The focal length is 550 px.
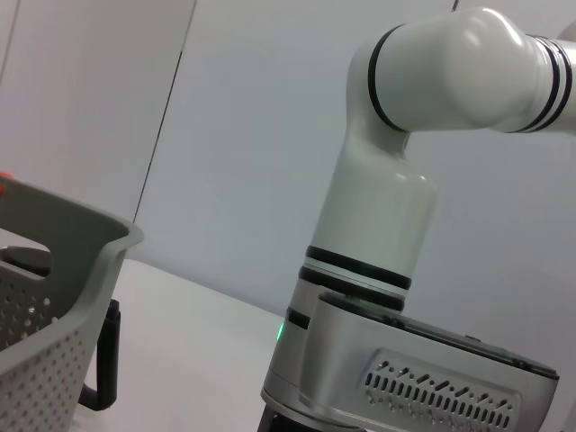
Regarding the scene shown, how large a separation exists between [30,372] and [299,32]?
71.8 centimetres

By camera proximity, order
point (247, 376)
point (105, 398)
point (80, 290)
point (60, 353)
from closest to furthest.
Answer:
point (60, 353), point (80, 290), point (105, 398), point (247, 376)

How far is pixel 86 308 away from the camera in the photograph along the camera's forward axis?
299 mm

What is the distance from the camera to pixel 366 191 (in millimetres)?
341

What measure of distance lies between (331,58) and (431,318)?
1.440 ft

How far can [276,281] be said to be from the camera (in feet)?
2.993

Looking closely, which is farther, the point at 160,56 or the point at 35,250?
the point at 160,56

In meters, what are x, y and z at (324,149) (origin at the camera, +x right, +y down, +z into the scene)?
(0.068, -0.111, 0.879)

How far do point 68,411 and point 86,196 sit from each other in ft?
1.708

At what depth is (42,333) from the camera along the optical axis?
263mm

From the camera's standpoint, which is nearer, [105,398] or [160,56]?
[105,398]

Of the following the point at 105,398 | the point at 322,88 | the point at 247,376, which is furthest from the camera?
the point at 322,88

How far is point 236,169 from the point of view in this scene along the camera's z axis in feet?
2.970

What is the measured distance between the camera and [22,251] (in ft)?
1.485

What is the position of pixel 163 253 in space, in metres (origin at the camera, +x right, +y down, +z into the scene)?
(-0.203, 0.059, 0.940)

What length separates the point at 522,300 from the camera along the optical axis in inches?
33.38

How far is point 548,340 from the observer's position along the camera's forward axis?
2.779 ft

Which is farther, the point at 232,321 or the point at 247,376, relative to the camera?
the point at 232,321

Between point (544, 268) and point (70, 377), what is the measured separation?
28.80 inches

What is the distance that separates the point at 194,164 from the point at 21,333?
0.547m

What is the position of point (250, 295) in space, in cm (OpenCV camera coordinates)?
(-5.3, 12.9, 92.1)

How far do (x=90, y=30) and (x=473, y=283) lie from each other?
25.80 inches

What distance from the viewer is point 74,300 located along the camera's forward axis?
0.388 meters
